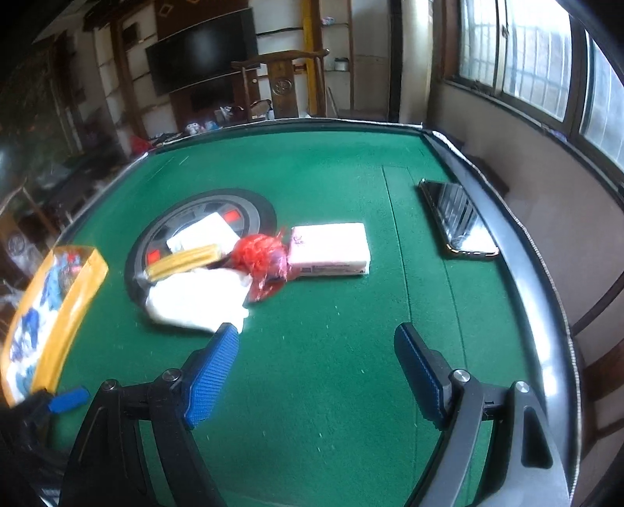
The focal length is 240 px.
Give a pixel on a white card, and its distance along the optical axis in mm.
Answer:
(203, 234), 281 mm

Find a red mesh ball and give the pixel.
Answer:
(259, 254)

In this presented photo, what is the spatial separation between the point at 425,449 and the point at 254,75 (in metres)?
2.68

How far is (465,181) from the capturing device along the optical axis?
34.5 centimetres

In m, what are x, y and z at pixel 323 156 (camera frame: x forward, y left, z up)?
(0.428, -0.020, 0.205)

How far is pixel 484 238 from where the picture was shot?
250mm

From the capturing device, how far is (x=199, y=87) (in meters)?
1.83

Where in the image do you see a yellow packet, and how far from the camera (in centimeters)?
[183, 262], 20.8 centimeters

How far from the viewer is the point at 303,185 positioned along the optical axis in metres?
0.36

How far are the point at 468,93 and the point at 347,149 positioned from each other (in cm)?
146.4

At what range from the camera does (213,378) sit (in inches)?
3.41

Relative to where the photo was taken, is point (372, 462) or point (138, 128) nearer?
point (372, 462)

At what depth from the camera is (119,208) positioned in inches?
15.41

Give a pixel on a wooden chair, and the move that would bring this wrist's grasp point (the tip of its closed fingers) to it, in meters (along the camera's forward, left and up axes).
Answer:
[283, 84], offset (0.773, 0.143, 0.889)

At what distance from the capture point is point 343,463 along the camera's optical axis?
0.13 metres

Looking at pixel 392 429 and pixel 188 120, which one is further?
pixel 188 120

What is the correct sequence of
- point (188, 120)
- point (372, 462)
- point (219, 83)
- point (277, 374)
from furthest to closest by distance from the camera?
point (188, 120), point (219, 83), point (277, 374), point (372, 462)

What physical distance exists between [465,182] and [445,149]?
0.16 m

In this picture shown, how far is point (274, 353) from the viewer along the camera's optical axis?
0.624 ft

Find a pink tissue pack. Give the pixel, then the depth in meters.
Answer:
(330, 250), 0.226 meters

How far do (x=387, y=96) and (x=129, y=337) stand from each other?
2.35 meters

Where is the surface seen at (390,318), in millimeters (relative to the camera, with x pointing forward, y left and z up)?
(205, -69, -49)

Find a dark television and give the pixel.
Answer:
(203, 49)
